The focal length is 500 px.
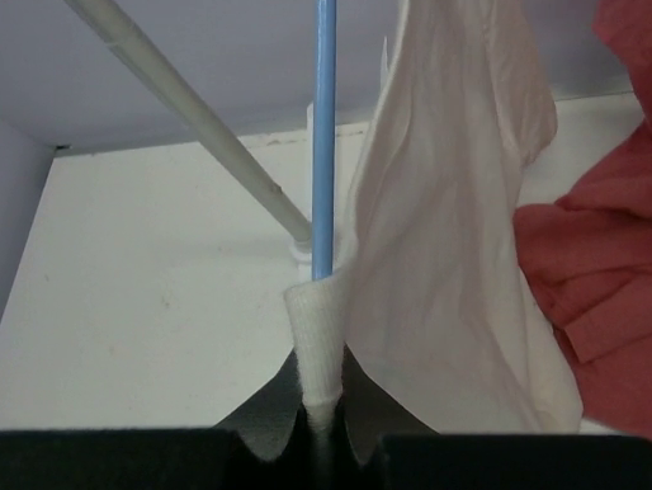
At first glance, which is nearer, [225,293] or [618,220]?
[618,220]

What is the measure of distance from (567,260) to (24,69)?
2.339 feet

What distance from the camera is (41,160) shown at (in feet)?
2.849

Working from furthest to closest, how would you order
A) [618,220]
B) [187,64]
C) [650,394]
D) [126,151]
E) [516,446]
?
[126,151]
[187,64]
[618,220]
[650,394]
[516,446]

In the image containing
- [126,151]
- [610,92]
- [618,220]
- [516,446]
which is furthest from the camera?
[126,151]

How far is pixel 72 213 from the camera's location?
77.2 cm

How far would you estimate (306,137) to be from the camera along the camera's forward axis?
0.655m

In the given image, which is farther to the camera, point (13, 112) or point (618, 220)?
point (13, 112)

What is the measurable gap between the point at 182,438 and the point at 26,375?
78.6cm

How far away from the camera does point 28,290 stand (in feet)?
2.443

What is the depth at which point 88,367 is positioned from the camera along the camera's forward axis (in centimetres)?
64.6

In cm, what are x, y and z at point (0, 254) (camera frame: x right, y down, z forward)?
(-52.3, 1.5, 79.6)

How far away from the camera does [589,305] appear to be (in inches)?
16.80

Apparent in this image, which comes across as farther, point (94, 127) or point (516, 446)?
point (94, 127)

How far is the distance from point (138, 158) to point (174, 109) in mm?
480

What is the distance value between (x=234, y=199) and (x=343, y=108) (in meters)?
0.183

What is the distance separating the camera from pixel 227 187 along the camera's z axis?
0.674 m

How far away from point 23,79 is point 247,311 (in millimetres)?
464

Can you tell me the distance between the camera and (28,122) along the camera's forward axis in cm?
80.8

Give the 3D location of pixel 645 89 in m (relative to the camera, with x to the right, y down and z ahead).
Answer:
(0.254, -0.124, 0.401)

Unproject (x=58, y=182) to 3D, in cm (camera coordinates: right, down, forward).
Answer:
(-43.4, -10.2, 81.3)

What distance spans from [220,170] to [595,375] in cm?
51.1

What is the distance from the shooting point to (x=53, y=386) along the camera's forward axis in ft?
2.148
